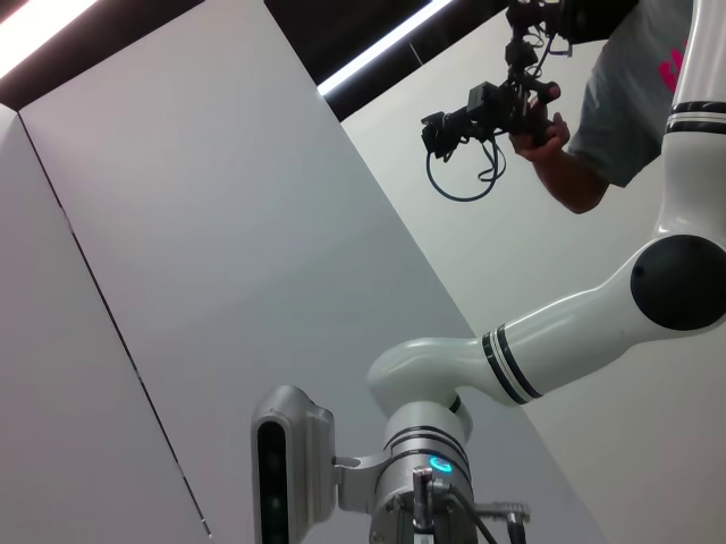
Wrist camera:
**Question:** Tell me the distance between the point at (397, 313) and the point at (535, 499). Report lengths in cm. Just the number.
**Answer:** 27.0

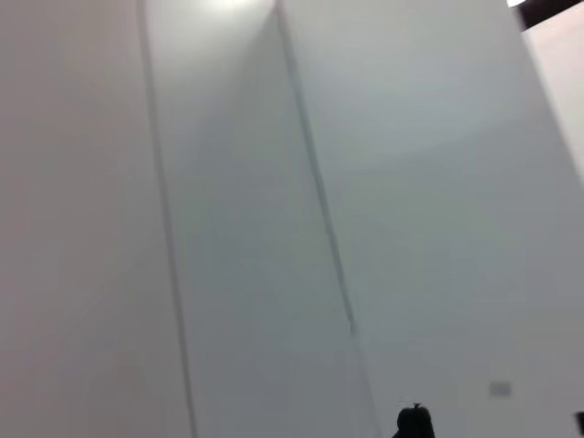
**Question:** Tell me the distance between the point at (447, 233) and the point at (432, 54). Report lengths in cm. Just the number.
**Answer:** 32.7

